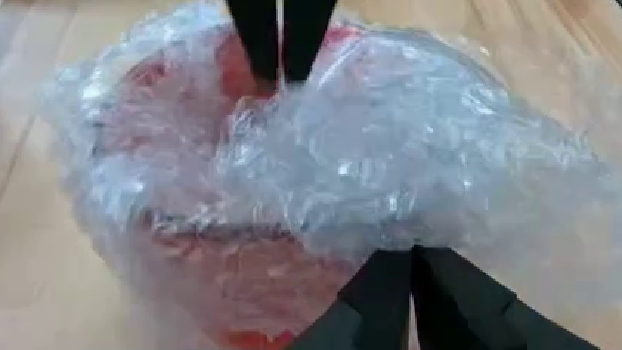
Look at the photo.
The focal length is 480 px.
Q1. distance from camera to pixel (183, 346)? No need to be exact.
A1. 20 cm

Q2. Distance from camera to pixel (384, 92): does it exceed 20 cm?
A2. nope

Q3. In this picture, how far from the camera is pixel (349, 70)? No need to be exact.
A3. 11 cm

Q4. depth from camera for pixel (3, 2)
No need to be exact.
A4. 34 cm

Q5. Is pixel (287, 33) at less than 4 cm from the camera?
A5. nope

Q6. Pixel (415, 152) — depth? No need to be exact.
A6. 10 cm

